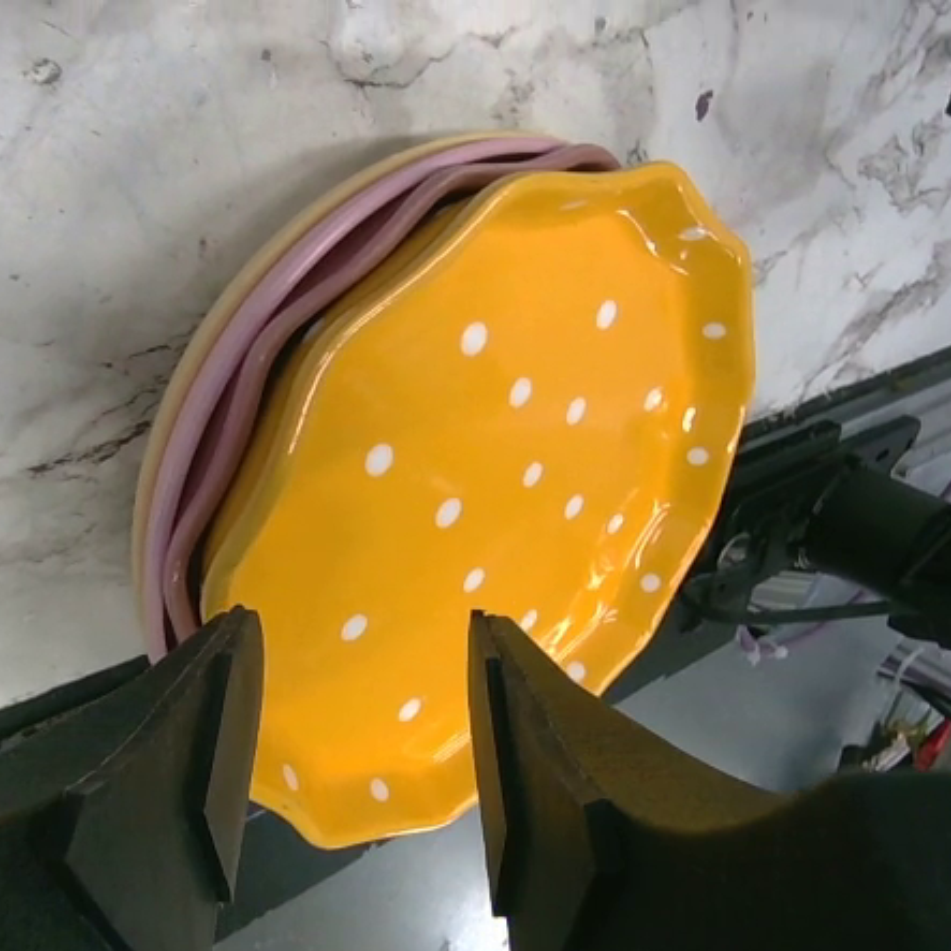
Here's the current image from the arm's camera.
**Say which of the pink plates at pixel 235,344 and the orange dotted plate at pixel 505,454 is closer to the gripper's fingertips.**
the pink plates

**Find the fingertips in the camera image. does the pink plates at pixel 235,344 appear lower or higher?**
higher

